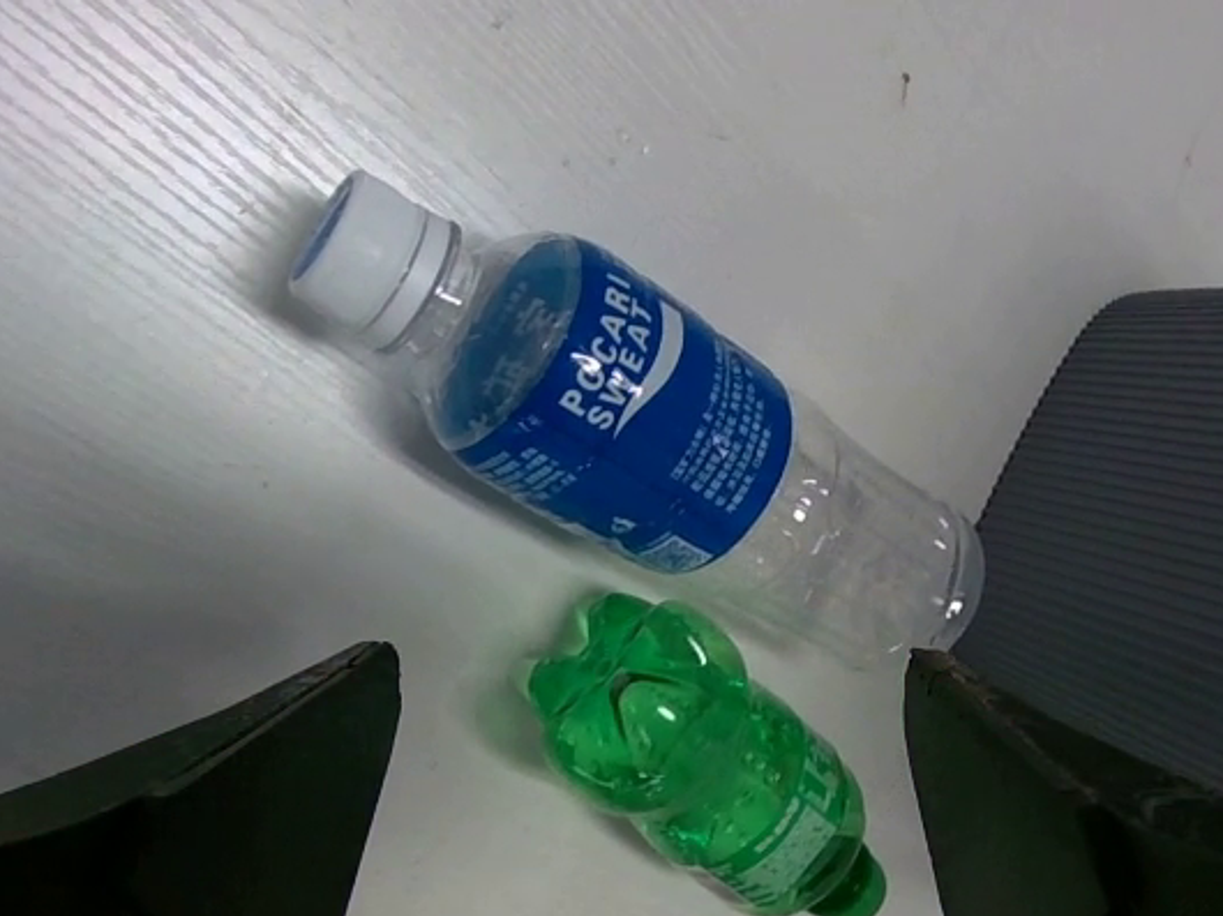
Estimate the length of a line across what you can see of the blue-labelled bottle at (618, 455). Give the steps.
True size ≈ 5.8 cm
Opposite edges: (571, 527), (707, 323)
Size in the image = √((707 − 571)² + (527 − 323)²) = 245 px
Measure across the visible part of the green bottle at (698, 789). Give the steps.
True size ≈ 5.7 cm
Opposite edges: (650, 839), (785, 703)
Size in the image = √((785 − 650)² + (839 − 703)²) = 192 px
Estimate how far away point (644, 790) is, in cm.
24.6
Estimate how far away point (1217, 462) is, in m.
0.302
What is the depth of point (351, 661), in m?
0.134
